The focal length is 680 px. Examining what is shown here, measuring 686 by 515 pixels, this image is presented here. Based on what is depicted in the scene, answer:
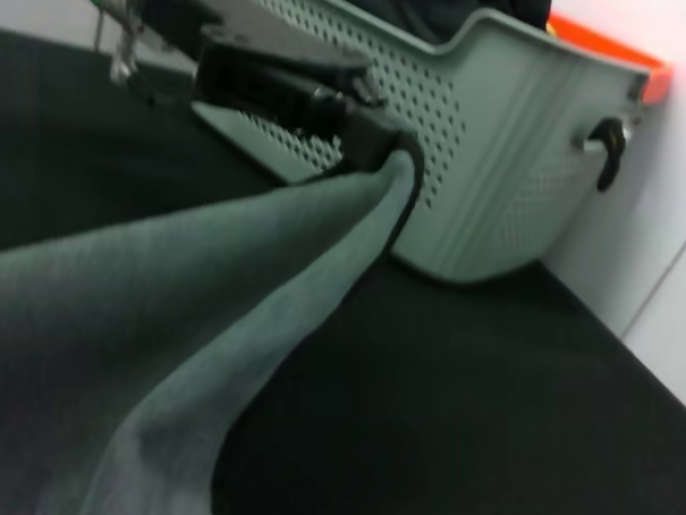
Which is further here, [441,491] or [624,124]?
[624,124]

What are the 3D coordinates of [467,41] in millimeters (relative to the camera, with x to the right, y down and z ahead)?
(79, -136, 435)

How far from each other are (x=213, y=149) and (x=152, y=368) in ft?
1.18

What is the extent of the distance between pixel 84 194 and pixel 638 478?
0.37 m

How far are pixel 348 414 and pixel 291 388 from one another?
0.03 m

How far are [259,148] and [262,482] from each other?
33.3 cm

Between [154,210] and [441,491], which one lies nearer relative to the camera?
[441,491]

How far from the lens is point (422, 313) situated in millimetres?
468

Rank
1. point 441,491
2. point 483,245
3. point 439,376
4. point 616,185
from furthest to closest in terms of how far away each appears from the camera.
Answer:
point 616,185 > point 483,245 > point 439,376 > point 441,491

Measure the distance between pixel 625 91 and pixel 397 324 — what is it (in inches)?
8.84

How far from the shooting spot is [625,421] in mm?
448

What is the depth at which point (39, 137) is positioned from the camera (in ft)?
1.55

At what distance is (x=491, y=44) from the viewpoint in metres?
0.43

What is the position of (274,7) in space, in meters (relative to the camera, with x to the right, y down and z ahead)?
(-0.052, -0.191, 0.528)

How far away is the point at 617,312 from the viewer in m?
0.60

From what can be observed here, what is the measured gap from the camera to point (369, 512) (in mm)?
297

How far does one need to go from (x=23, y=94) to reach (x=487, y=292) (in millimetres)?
382

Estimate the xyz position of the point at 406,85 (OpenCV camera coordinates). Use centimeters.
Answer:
(4.3, -11.7, 47.0)

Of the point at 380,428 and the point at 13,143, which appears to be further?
the point at 13,143

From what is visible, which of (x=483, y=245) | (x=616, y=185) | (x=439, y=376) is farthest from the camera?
(x=616, y=185)

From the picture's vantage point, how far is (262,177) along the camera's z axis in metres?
0.56

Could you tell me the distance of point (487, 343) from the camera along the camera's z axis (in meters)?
0.47

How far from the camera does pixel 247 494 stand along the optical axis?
28.1 centimetres
